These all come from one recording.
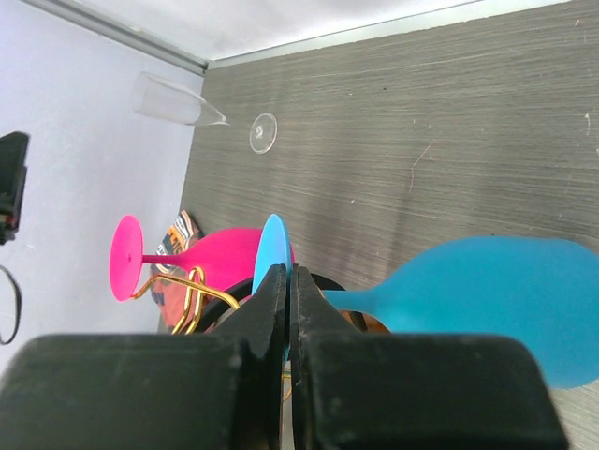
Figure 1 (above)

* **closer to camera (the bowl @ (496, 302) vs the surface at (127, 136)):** the bowl @ (496, 302)
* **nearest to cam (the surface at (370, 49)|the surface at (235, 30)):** the surface at (370, 49)
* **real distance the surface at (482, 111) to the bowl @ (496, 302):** 272 mm
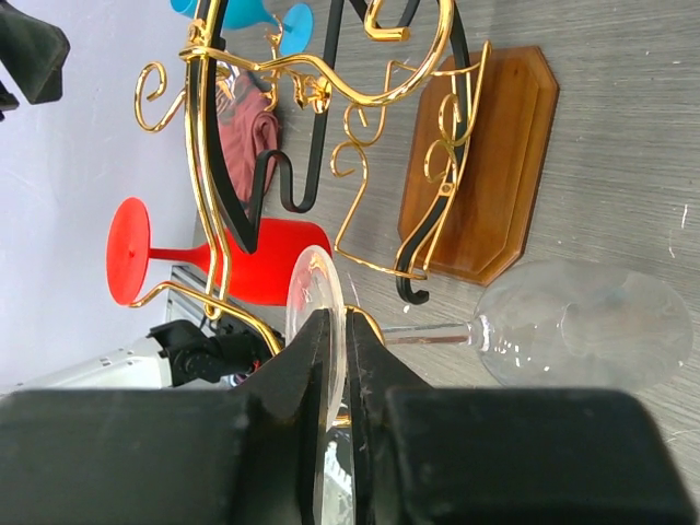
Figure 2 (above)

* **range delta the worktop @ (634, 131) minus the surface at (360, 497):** 252 mm
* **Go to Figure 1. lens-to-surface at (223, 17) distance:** 568 mm
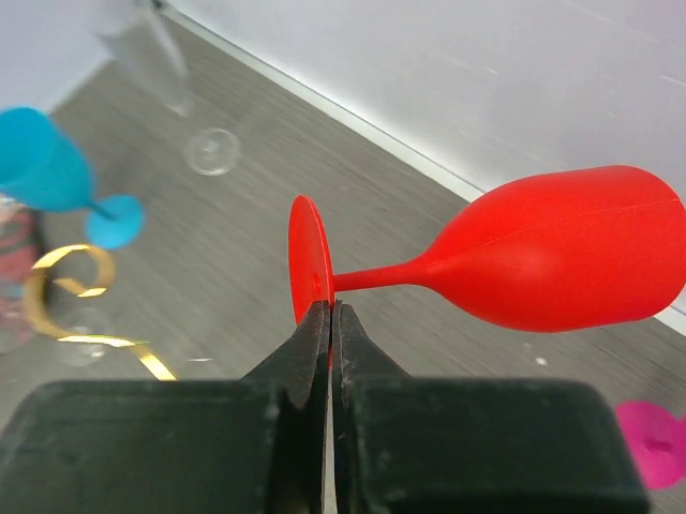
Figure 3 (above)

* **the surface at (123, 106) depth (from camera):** 585 mm
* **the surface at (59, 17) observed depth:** 594 mm
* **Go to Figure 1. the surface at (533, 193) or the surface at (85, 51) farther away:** the surface at (85, 51)
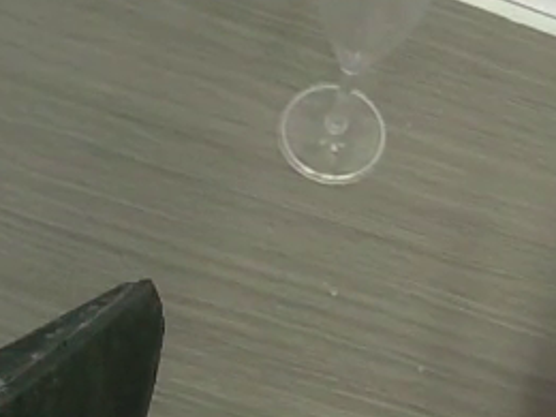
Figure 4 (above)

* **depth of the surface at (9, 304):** 470 mm
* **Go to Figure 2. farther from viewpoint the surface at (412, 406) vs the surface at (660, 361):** the surface at (660, 361)
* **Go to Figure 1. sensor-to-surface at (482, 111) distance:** 364 mm
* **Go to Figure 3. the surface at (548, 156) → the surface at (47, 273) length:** 575 mm
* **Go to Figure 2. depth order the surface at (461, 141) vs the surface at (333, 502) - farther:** the surface at (333, 502)
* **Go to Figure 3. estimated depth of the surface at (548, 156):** 387 mm
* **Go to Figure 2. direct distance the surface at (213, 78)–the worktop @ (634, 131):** 307 mm
